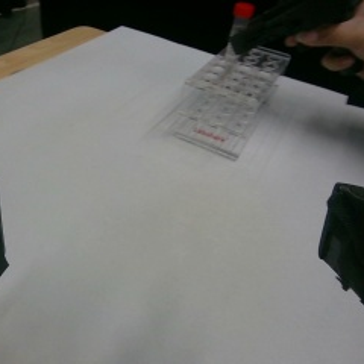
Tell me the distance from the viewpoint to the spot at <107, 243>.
0.268 m or so.
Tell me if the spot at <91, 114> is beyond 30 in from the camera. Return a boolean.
false
